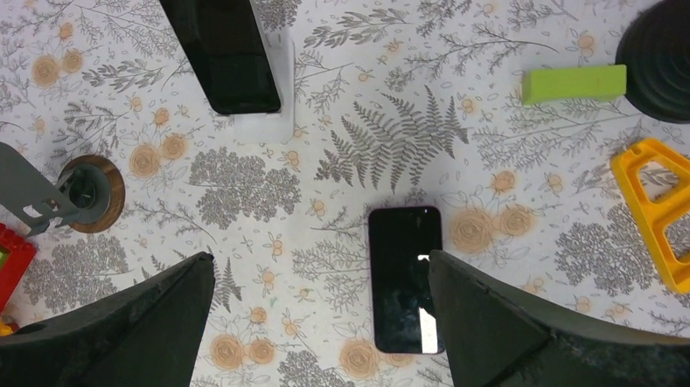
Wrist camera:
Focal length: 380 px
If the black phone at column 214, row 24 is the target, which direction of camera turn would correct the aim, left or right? left
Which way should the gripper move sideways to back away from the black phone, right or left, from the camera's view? right
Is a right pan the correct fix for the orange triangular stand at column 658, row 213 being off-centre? yes
